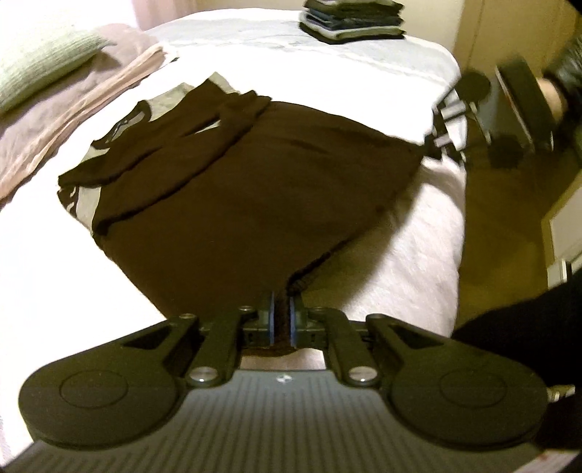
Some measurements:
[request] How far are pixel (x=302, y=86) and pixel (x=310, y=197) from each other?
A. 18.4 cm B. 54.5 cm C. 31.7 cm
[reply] C.
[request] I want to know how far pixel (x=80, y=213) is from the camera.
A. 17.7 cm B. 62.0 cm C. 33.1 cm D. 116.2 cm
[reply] C.
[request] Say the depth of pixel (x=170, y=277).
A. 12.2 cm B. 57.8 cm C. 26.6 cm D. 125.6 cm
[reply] C.
